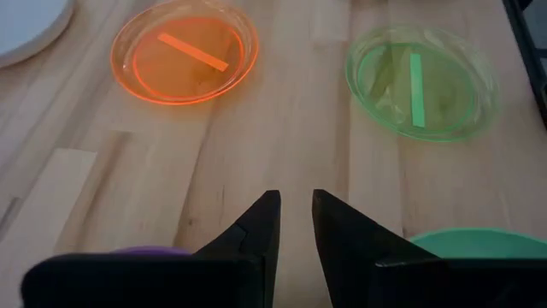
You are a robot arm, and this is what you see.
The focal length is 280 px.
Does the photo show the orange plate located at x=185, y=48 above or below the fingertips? In the photo, the orange plate located at x=185, y=48 is above the fingertips.
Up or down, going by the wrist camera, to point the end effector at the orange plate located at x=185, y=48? In the camera picture, the jaws need to travel toward the orange plate by going up.
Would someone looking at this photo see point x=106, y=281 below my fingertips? Yes.
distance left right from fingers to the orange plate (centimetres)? Laterally, the orange plate lies away from the gripper tips by 11.6 cm to the left.
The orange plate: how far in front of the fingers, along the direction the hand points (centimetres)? Moving straight along its axis, the tool tip reaches the level of the orange plate after 24.7 cm.
